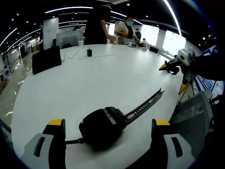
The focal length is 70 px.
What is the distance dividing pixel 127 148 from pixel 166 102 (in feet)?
0.804

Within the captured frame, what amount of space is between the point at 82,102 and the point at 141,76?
1.053ft

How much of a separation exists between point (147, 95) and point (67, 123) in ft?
0.954

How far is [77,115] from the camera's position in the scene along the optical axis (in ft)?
0.572

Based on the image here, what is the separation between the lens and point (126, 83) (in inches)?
12.37

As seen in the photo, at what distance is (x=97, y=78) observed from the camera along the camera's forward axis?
1.031 feet

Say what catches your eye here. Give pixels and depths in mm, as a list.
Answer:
- case [102, 127]: 87 mm

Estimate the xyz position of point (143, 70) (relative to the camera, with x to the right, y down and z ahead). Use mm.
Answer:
(213, -101, 450)

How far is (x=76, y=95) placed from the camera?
0.749 ft

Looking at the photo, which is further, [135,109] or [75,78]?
[75,78]

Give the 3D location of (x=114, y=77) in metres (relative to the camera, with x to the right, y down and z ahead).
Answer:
(0.018, -0.036, 0.335)

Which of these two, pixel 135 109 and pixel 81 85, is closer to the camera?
pixel 135 109

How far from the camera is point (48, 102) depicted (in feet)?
0.585

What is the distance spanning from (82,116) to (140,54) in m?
0.952

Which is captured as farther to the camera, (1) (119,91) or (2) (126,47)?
(2) (126,47)

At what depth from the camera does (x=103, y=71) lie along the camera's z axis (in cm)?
36.4

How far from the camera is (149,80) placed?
355 mm

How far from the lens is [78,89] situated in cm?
24.8
